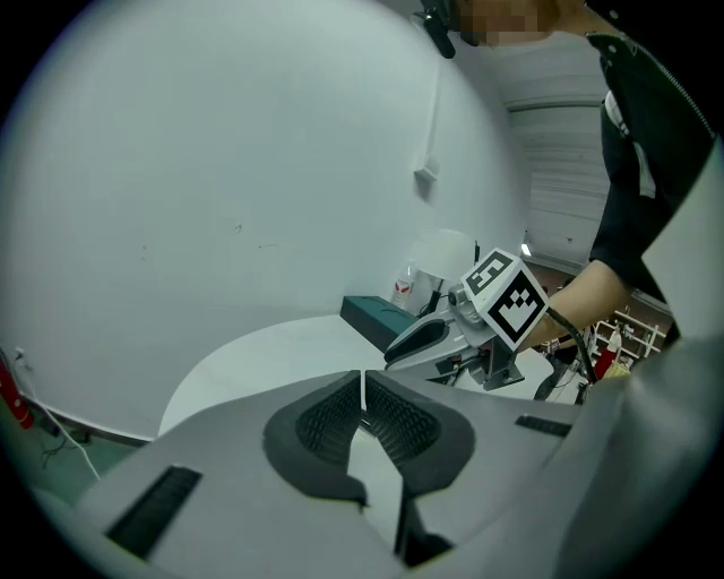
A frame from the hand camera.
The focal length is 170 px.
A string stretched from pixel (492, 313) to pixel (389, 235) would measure 47 cm.
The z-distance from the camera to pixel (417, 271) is 68 cm.
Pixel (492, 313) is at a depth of 13 cm.
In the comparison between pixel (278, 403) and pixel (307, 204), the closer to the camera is pixel (278, 403).
